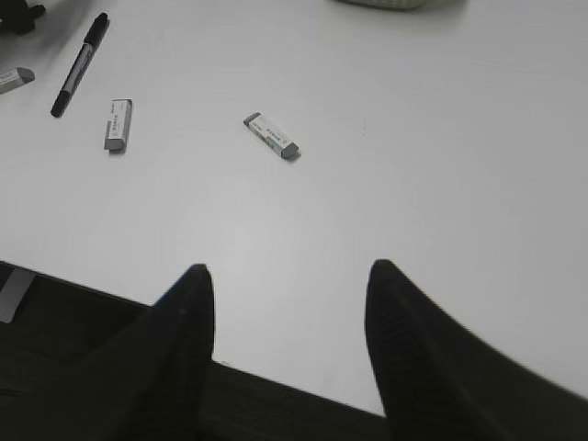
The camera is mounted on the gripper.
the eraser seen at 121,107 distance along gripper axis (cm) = 33.0
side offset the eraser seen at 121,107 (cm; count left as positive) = +15.3
